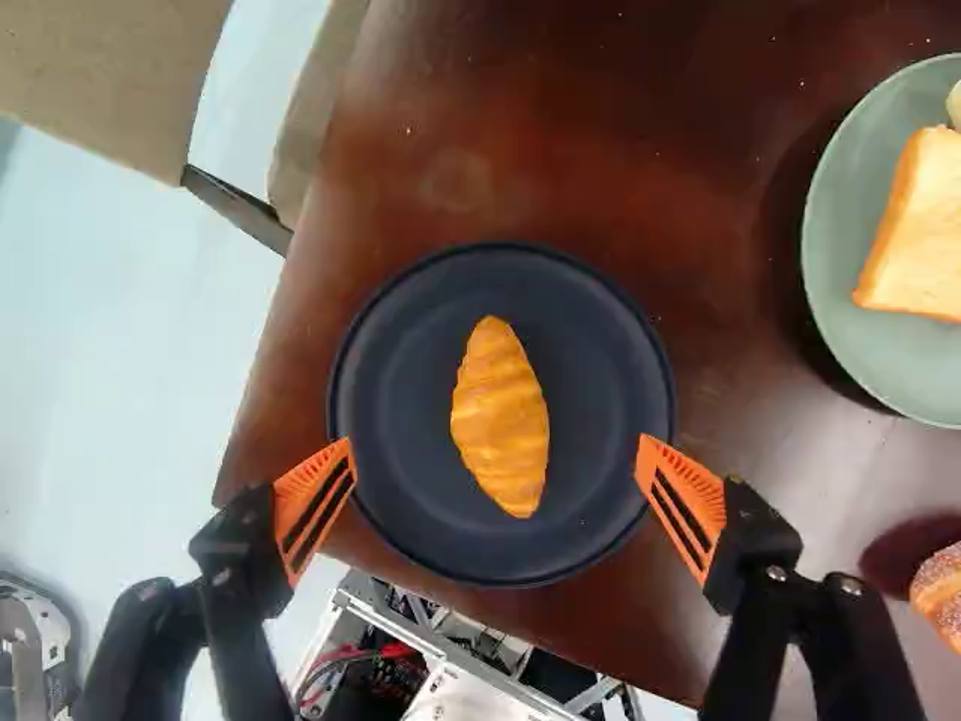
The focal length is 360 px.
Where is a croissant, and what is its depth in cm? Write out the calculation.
Position in the image: (499, 419)
Edges: (499, 319), (499, 505)
Apparent size = 505 - 319 = 186 px
Real size ≈ 13.0 cm
Distance from the camera = focal length · real size / apparent size = 360 · 13.0 / 186 = 25.2 cm
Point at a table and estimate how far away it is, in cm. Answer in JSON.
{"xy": [526, 122], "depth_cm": 25.9}
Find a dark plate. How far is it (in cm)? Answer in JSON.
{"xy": [578, 532], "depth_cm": 27.1}
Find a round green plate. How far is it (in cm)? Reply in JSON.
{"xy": [841, 271], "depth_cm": 24.0}
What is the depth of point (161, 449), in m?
1.131
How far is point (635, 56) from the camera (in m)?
0.248
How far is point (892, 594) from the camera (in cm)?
26.5
